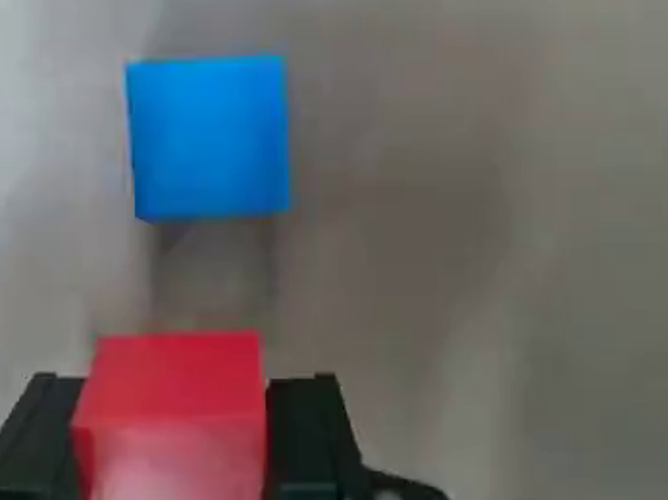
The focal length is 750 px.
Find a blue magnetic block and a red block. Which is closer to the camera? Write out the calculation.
Blue magnetic block: at (208, 116), depth ≈ 16.2 cm
Red block: at (170, 422), depth ≈ 11.9 cm
Comparison: 11.9 < 16.2
Closer: red block
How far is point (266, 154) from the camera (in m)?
0.163
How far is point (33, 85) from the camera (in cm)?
19.0
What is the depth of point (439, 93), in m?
0.201
